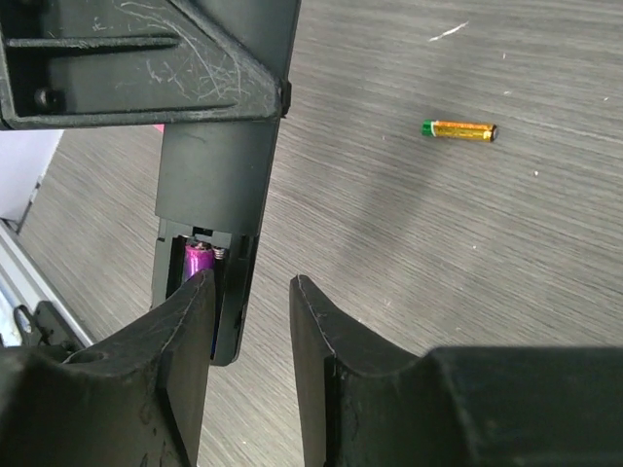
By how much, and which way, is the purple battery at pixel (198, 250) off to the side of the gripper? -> It comes to 19 mm left.
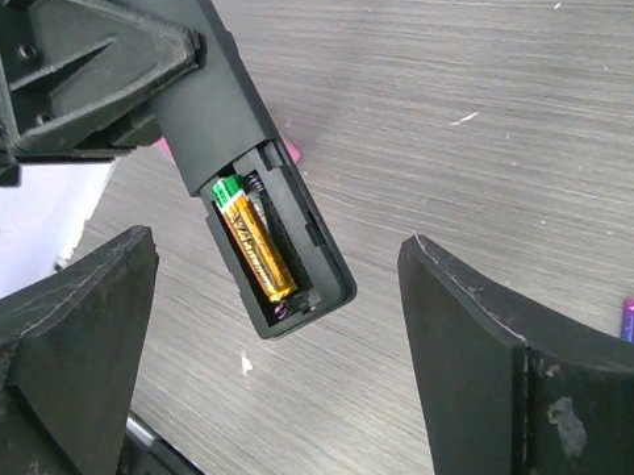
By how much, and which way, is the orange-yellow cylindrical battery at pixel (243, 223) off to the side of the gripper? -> It comes to 11 mm left.
